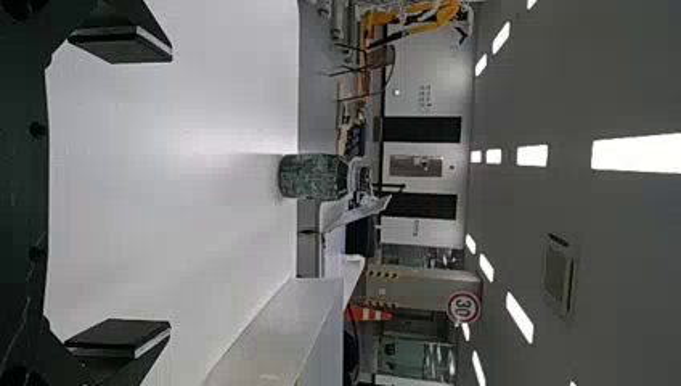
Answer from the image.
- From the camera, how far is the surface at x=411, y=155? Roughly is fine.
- That's 9.03 meters.
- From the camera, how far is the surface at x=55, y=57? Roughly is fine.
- That's 0.18 meters.
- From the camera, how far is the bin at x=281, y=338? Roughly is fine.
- That's 0.40 meters.
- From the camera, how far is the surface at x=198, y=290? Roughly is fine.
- That's 0.32 meters.
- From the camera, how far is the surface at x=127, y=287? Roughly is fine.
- That's 0.23 meters.
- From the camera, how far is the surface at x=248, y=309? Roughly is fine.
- That's 0.43 meters.
